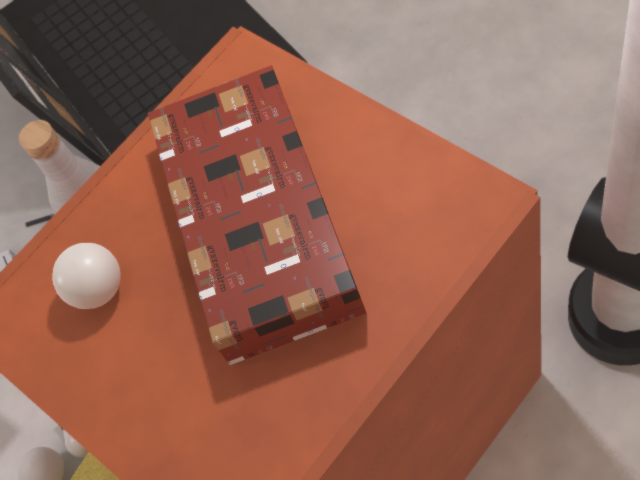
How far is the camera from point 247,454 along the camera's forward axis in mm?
587

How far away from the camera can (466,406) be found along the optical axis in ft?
2.46

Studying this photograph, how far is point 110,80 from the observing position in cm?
116.0

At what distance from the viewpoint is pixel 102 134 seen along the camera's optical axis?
1126mm

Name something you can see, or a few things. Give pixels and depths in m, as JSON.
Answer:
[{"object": "box", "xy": [252, 217], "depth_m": 0.618}]

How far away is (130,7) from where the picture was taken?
120.9 centimetres

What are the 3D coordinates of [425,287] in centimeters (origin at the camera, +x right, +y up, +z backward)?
(6.5, -2.9, -61.5)

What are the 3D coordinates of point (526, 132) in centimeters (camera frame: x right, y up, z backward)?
(21.4, 11.2, -103.2)

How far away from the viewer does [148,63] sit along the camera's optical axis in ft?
3.81

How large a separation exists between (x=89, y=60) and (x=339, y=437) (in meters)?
0.74

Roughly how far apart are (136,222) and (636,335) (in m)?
0.46

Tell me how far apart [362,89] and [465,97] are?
4.51 inches

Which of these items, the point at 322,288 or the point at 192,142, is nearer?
the point at 322,288

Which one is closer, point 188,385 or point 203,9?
point 188,385

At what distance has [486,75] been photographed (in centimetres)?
107.5

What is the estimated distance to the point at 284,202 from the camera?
61.8cm

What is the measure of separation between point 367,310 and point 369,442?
81 mm

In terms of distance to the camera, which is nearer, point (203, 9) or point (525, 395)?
point (525, 395)
